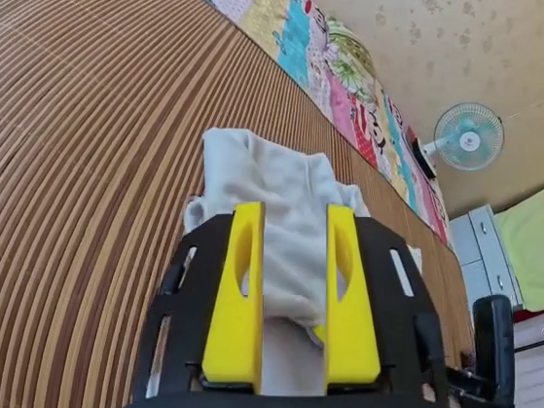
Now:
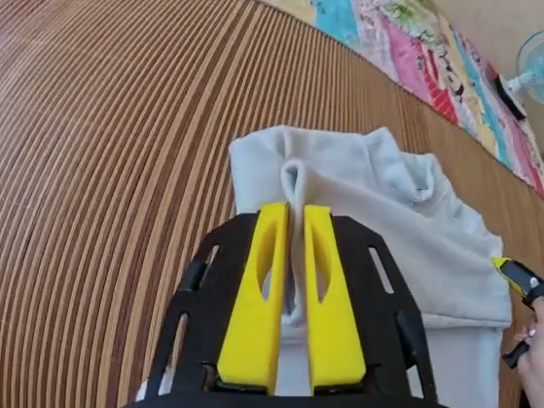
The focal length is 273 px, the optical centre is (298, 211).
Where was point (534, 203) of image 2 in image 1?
[438, 247]
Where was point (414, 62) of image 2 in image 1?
[347, 112]
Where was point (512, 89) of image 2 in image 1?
[427, 151]
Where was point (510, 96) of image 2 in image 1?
[424, 157]
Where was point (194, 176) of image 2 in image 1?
[171, 150]
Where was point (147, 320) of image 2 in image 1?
[113, 264]
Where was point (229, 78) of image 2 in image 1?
[207, 83]
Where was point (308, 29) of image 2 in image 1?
[271, 63]
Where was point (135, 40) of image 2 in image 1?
[138, 25]
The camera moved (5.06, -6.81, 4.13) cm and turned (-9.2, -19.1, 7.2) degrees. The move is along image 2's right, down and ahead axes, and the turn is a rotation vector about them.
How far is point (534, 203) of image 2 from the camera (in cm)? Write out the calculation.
In image 1: (438, 247)
Lens distortion: too large to triangulate
Depth: about 79.3 cm
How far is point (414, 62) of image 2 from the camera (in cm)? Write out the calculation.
In image 1: (347, 112)
Lens distortion: too large to triangulate
Depth: about 65.9 cm
